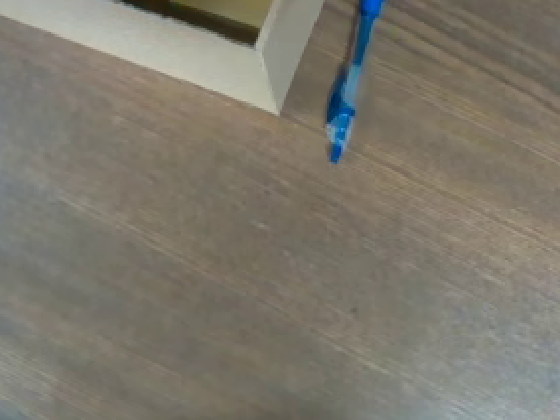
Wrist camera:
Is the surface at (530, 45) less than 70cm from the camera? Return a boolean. True
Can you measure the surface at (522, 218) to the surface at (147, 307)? 22.2cm
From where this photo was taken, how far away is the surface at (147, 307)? 38.3cm
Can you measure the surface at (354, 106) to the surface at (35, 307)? 22.0cm
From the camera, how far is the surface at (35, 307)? 38.8cm
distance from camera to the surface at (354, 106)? 38.6cm
